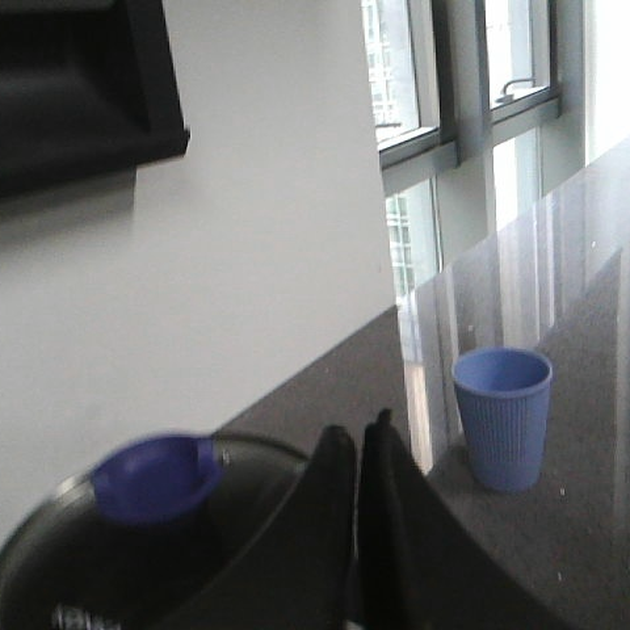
Based on the photo, the length of the pale blue ribbed cup is estimated at 0.12 m.
The pale blue ribbed cup lies at roughly 0.51 m from the camera.
The span of the pale blue ribbed cup from edge to edge is 0.07 m.
